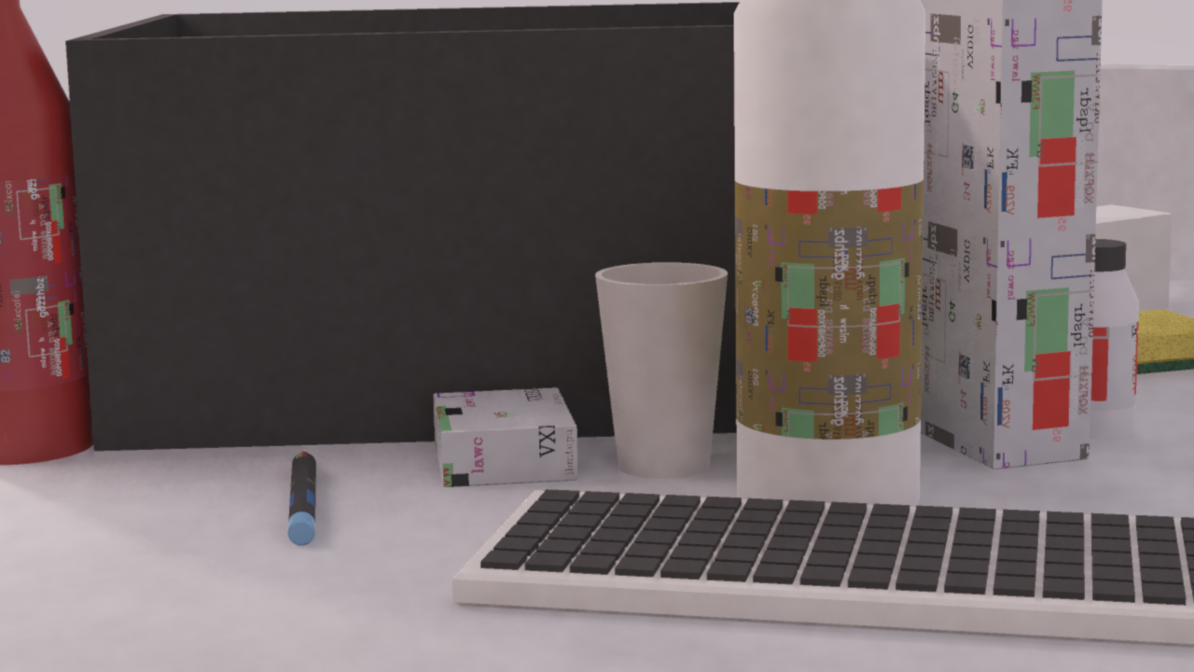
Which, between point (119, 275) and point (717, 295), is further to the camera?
point (119, 275)

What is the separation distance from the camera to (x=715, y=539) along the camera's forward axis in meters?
0.880

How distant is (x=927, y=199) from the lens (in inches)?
42.83

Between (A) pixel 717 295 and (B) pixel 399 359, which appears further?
(B) pixel 399 359

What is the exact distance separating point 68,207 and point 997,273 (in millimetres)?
484

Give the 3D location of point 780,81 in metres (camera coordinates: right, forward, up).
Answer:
(0.082, 0.926, 0.114)

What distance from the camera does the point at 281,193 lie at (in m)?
1.092

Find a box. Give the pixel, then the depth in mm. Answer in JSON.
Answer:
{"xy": [505, 437], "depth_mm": 1029}

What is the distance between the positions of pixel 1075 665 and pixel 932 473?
272 mm

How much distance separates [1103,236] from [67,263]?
0.682m

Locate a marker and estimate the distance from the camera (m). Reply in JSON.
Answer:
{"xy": [302, 499], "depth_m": 0.970}

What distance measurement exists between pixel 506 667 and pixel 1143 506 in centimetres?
35.3

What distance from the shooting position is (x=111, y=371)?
1108mm

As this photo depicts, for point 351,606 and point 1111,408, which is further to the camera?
point 1111,408

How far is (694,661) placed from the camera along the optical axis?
2.575 feet

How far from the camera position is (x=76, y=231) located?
1102mm

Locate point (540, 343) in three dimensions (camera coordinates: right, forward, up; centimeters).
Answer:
(-3.0, 111.4, -0.4)

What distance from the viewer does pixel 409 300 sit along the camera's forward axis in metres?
1.106

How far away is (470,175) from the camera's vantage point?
3.589 ft
